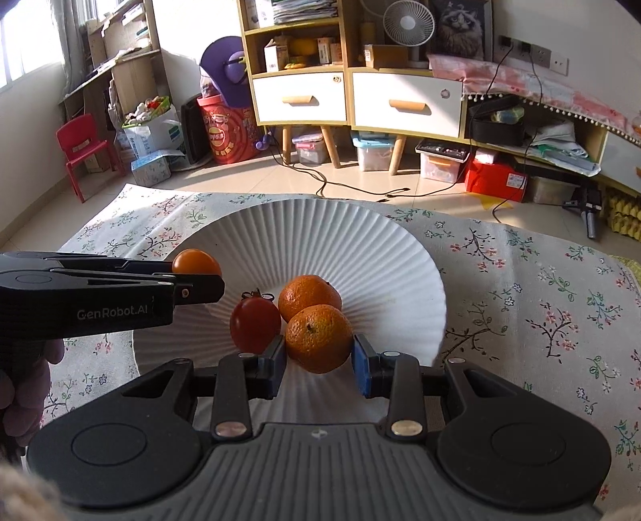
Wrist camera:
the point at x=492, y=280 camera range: 21.5 cm.
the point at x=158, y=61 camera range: 121.4 cm.
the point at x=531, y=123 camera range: 68.8 cm.
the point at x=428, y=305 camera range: 17.0 cm.
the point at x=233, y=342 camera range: 19.4 cm.
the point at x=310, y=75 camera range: 85.0 cm.
